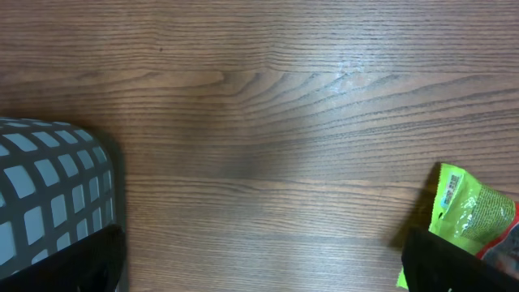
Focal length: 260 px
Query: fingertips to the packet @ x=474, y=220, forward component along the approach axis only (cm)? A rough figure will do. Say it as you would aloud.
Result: Fourteen centimetres.
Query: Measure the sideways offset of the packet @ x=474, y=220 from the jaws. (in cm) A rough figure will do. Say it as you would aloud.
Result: Right twenty-two centimetres.
